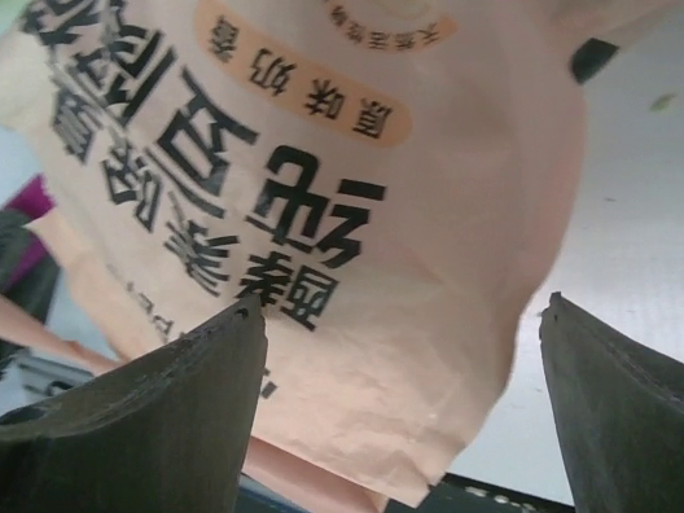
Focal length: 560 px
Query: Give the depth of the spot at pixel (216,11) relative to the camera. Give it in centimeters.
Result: Around 12.3 centimeters.
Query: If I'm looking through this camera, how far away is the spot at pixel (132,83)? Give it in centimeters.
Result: 14.0 centimeters.
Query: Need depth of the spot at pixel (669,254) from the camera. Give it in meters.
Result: The depth is 0.187 meters.
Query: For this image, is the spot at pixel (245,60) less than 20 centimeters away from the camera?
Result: Yes
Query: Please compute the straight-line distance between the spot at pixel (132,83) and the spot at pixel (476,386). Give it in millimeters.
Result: Roughly 111 millimeters in a straight line.
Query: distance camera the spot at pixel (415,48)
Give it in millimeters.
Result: Its depth is about 113 millimeters.
